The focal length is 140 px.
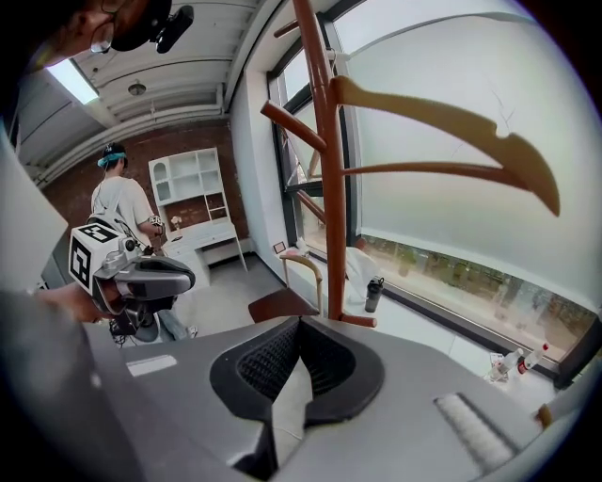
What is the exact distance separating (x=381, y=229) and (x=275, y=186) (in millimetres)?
1197

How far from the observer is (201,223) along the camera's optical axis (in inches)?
82.17

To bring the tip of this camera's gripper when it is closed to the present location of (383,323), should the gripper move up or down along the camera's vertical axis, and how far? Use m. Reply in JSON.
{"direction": "down", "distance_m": 0.383}

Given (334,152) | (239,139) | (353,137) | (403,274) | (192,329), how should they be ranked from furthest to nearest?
(239,139) > (192,329) > (403,274) > (353,137) > (334,152)

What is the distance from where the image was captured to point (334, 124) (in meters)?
0.153

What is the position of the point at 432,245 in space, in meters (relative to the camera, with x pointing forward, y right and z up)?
(0.588, 0.692, 0.002)

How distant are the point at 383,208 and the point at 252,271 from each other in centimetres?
195.6

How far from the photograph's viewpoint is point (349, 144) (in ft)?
2.359

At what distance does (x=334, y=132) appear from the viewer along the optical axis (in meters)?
0.157

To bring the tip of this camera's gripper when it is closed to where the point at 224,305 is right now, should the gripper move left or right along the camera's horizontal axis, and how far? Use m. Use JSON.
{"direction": "left", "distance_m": 0.883}

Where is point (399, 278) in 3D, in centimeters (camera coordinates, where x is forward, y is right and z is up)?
(83.1, 66.5, -21.9)

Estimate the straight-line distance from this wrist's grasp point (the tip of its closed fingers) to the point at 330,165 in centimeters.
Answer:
18.6

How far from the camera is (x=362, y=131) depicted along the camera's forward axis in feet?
2.292

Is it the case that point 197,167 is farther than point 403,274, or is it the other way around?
point 197,167

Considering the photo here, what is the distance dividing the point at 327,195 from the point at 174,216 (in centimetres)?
243.6

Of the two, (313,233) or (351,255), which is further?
(313,233)

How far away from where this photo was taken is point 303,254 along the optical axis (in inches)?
56.73

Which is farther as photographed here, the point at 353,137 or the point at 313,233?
the point at 313,233

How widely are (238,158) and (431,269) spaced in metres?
2.562

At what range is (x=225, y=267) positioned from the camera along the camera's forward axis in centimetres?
233.5

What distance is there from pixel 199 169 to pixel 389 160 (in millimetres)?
2328

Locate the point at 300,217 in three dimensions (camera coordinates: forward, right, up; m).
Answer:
(1.682, 0.003, 0.330)

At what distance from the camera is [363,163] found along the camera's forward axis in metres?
0.789

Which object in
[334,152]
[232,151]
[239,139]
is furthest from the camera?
[232,151]

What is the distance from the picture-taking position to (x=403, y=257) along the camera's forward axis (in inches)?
30.35

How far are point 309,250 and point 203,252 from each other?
190.7 cm

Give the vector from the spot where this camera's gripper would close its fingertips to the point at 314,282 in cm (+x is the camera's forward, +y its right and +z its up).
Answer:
(98.4, 12.0, -24.0)
